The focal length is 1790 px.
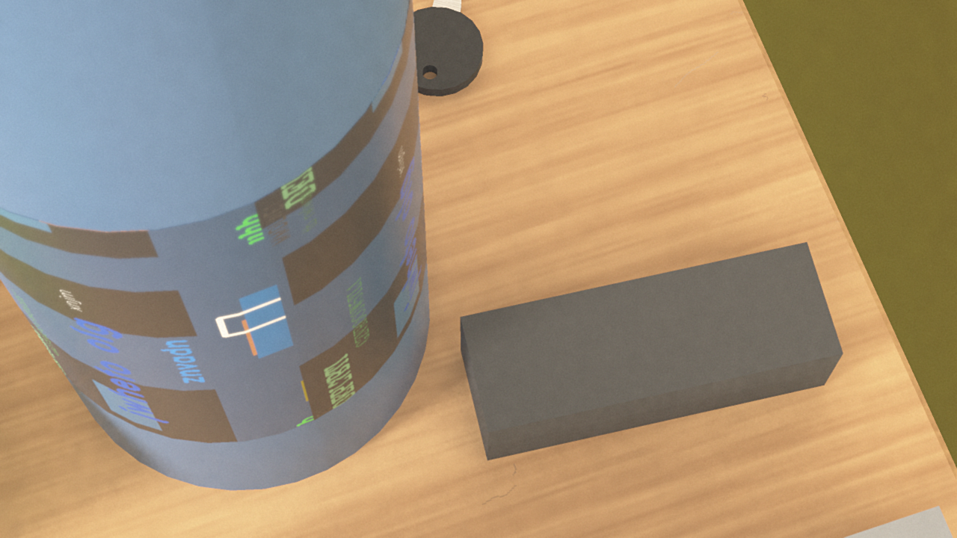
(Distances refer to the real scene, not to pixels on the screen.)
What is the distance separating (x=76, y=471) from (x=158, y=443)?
0.040 metres

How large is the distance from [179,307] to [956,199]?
0.593m

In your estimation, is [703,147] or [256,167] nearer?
[256,167]

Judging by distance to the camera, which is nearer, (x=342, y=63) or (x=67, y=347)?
(x=342, y=63)

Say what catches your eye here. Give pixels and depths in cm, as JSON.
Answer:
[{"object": "block", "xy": [648, 350], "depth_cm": 40.5}]

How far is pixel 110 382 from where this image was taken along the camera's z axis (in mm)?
352

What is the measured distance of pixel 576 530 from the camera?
41.3 centimetres

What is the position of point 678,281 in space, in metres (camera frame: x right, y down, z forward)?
(0.046, 0.003, 0.411)

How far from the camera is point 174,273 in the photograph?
0.289 m

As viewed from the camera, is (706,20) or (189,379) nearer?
(189,379)

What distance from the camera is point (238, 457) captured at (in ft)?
1.281

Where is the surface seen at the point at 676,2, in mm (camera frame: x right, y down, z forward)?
(51, -69, 465)

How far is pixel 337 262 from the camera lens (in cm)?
31.6

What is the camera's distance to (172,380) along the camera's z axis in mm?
340

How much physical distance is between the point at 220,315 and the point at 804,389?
0.170 meters

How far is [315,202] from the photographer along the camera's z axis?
0.288 m

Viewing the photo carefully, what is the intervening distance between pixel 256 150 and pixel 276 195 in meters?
0.017

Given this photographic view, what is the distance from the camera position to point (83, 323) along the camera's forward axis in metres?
0.318
